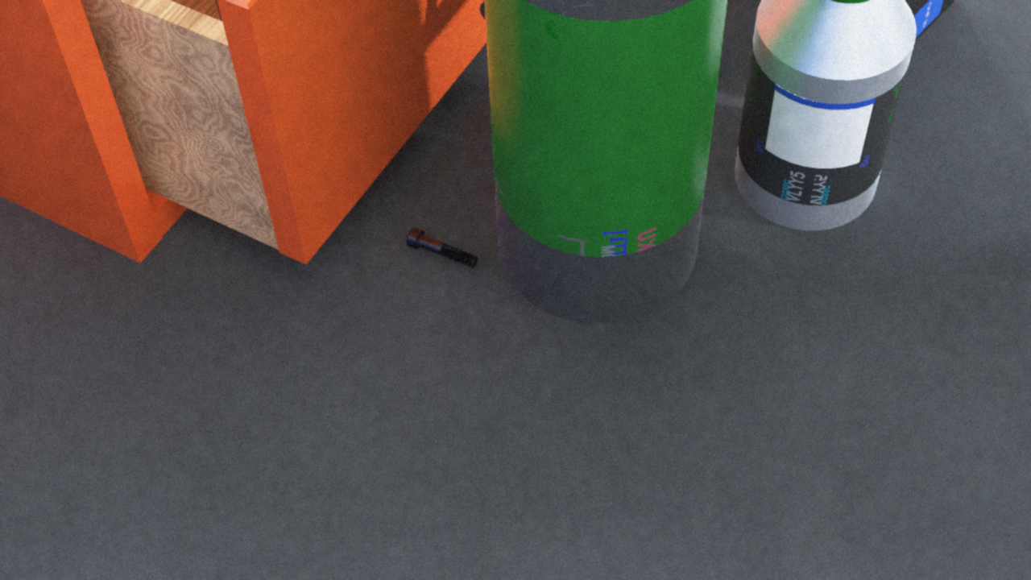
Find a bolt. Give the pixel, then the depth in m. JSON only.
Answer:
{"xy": [439, 247], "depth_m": 0.563}

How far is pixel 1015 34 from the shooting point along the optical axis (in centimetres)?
63.1

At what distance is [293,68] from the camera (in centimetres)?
48.4

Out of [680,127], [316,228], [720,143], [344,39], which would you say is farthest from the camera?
[720,143]

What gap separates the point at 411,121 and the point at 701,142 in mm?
133

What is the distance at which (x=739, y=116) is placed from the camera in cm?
60.7

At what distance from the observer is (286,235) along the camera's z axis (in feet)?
1.77

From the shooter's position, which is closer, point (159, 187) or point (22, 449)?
point (22, 449)

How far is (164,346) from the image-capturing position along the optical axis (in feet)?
1.79

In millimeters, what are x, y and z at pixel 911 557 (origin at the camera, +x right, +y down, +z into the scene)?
(130, 88, 489)

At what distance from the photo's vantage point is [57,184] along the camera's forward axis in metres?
0.56

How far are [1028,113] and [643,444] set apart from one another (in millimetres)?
224

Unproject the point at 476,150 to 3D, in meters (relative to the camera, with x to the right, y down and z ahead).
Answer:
(-0.016, -0.056, 0.600)

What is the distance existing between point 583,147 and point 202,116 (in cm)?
13.5

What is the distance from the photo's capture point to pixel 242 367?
0.54m

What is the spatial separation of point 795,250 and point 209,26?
0.23 m

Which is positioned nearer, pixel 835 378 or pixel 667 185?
pixel 667 185

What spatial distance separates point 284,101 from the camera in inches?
19.16
